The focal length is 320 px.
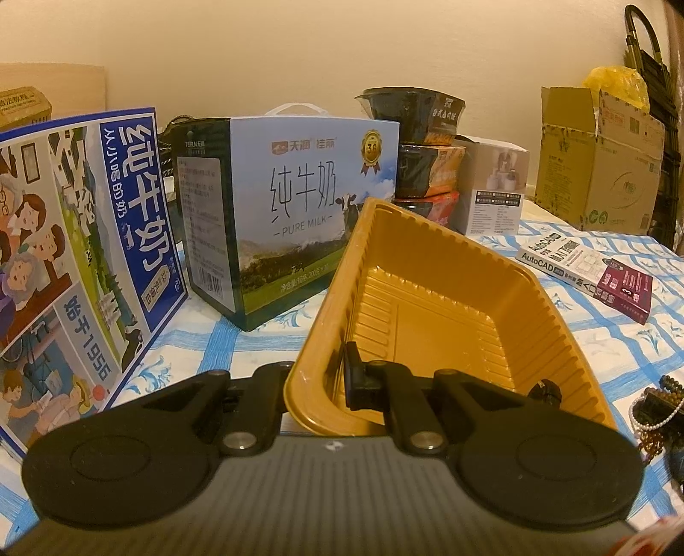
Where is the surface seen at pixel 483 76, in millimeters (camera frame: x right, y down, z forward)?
(571, -735, 943)

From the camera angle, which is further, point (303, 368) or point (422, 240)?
point (422, 240)

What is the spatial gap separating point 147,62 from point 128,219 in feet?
3.676

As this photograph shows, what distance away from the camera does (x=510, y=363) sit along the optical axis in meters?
0.261

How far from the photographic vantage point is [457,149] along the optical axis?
487 millimetres

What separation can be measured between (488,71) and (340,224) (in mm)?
1074

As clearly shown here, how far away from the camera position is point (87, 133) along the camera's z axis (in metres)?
0.173

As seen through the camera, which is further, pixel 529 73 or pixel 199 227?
pixel 529 73

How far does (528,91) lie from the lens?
94.9 cm

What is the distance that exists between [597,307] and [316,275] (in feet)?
1.326

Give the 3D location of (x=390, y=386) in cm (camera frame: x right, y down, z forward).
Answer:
(1.7, 3.3, 8.6)

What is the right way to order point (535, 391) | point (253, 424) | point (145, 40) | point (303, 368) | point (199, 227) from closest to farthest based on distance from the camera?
point (253, 424)
point (303, 368)
point (535, 391)
point (199, 227)
point (145, 40)

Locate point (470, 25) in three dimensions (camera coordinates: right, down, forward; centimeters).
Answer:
(51.8, -92.0, 84.6)

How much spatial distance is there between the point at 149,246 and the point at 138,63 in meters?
1.135

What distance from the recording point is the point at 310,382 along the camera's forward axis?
0.338 ft

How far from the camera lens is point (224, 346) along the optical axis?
28.4 centimetres

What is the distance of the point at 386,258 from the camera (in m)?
0.329

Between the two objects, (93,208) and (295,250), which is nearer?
(93,208)

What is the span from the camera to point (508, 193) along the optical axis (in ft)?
1.779

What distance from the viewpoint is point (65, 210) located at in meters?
0.163

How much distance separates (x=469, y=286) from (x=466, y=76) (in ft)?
3.371

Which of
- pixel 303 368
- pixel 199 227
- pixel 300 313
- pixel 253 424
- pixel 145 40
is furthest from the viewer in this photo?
pixel 145 40

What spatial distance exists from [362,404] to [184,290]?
322 millimetres
